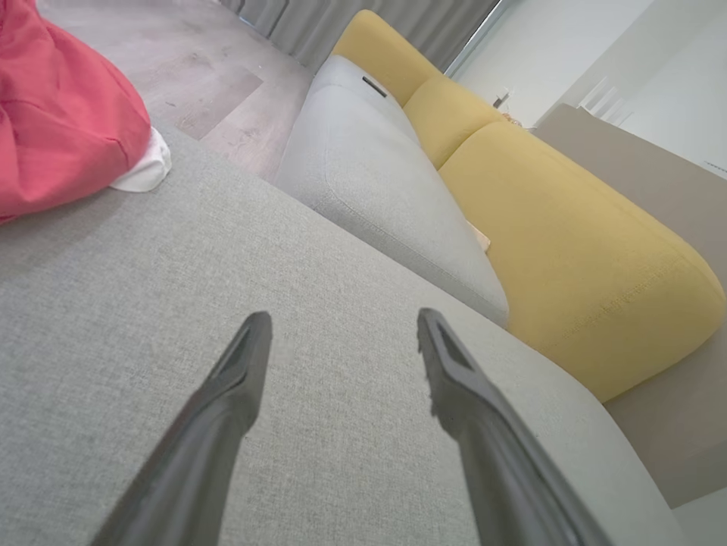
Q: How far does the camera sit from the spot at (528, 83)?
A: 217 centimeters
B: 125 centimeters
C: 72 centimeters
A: A
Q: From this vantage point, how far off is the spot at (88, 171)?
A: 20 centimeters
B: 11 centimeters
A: A
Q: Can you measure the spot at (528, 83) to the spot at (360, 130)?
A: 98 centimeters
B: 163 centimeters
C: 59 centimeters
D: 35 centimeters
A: B
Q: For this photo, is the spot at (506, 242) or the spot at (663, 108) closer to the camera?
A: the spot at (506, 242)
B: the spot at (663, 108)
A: A
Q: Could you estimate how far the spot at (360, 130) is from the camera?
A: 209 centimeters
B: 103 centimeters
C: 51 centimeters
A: B
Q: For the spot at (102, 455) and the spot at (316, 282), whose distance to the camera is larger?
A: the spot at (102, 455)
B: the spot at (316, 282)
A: B
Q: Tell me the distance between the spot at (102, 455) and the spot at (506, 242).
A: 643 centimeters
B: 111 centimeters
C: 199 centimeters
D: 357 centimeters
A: B
